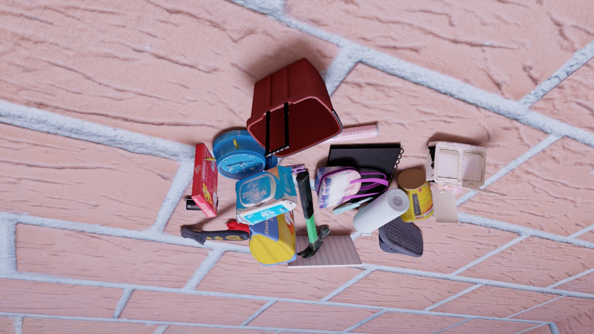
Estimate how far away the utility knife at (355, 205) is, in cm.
112.4
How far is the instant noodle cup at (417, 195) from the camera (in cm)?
106.0
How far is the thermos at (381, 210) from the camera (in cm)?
108.3
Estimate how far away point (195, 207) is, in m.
1.058
